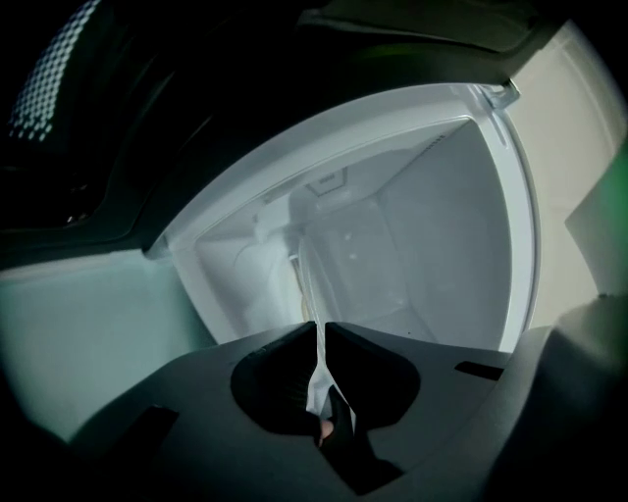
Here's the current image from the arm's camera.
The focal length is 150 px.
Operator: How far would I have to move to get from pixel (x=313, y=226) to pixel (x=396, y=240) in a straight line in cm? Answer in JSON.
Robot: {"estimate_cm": 17.9}
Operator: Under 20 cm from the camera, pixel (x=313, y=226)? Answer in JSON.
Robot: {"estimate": false}
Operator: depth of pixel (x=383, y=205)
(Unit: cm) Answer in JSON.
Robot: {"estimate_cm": 27.4}
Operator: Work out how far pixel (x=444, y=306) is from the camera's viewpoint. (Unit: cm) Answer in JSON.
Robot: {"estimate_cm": 18.5}
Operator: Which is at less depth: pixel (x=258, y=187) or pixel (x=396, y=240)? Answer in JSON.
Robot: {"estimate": "pixel (x=258, y=187)"}
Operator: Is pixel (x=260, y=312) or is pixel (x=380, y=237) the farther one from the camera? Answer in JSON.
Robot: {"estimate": "pixel (x=380, y=237)"}
